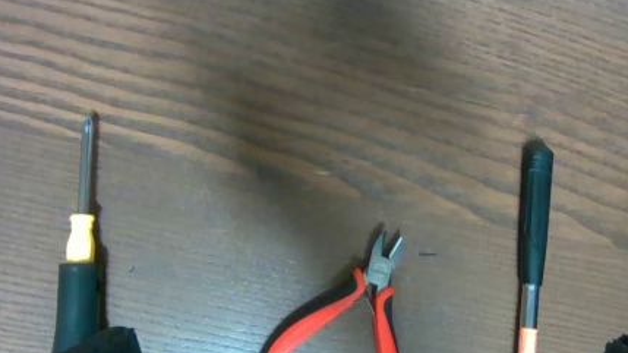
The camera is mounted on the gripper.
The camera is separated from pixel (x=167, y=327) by 25.4 cm.
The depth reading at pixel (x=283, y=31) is 28.1 cm.
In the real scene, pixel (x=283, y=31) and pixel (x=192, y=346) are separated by 18.0 cm, point to point.
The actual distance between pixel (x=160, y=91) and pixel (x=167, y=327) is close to 12.5 cm.
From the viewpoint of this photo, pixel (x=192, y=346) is 25.3 cm away.
